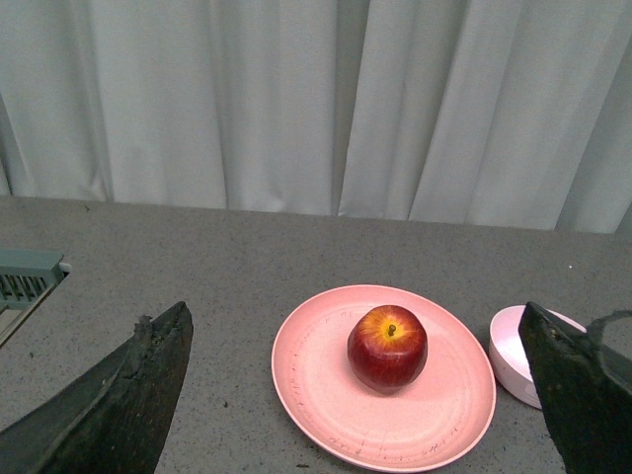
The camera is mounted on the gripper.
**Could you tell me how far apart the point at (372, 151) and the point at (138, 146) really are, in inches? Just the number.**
15.3

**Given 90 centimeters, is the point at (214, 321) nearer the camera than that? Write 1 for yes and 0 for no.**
1

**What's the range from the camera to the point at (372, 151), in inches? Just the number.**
24.8

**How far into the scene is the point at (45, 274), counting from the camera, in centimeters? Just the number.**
55.6

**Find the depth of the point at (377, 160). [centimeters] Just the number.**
64.3

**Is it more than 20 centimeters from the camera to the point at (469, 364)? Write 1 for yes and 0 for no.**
1

